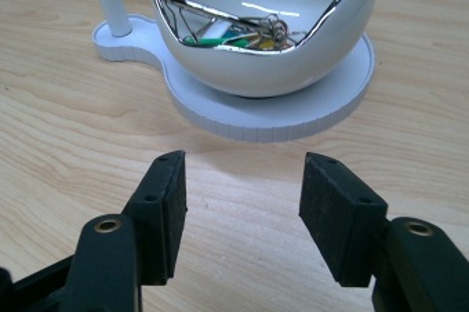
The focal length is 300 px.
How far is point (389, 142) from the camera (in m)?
0.20
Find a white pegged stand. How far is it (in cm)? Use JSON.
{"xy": [290, 116], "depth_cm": 20.2}
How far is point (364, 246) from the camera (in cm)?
7.6
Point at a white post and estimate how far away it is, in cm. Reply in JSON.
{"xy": [113, 15], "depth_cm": 27.1}
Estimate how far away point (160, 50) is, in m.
0.26
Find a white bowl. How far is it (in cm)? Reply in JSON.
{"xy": [251, 71], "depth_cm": 16.4}
